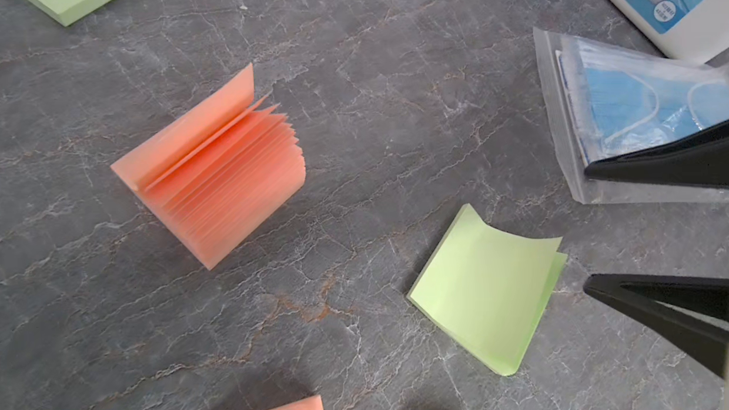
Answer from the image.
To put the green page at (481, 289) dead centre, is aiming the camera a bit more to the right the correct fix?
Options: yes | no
yes
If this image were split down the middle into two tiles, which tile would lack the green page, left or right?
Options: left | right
left
